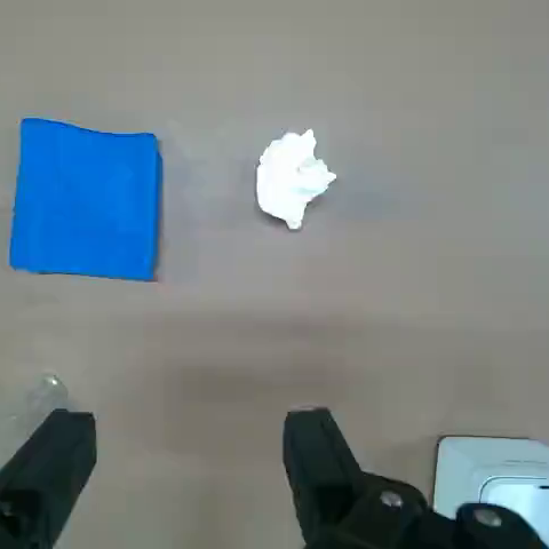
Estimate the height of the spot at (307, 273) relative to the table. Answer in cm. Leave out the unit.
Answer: 0.0
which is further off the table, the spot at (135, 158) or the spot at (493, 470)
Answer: spot at (493, 470)
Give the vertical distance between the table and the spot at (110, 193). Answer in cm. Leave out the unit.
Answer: 2.1
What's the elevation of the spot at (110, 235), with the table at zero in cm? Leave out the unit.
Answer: 2.2
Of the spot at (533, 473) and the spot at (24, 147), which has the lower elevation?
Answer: spot at (24, 147)
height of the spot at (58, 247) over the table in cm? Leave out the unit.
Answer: 2.7
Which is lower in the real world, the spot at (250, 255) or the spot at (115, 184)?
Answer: spot at (250, 255)
